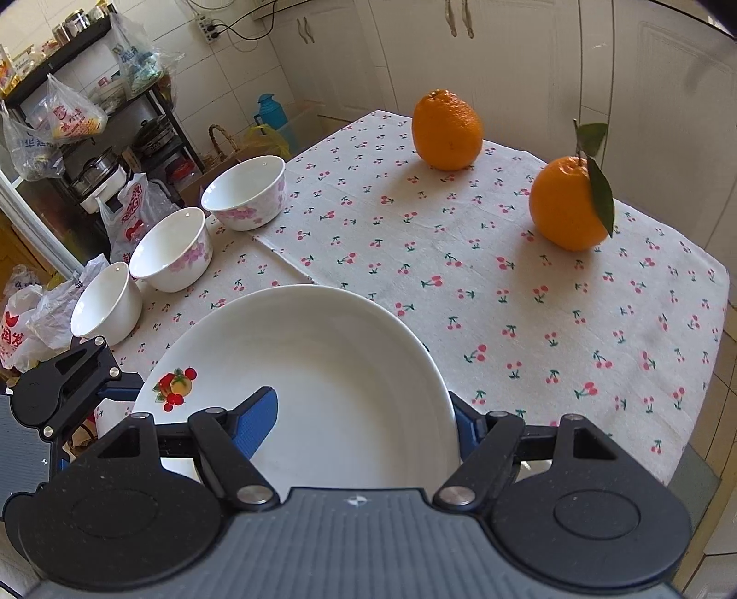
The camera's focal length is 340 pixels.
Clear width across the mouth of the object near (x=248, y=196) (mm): 101
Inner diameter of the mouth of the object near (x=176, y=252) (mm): 103
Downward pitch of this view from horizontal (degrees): 52
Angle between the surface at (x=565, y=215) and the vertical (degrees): 8
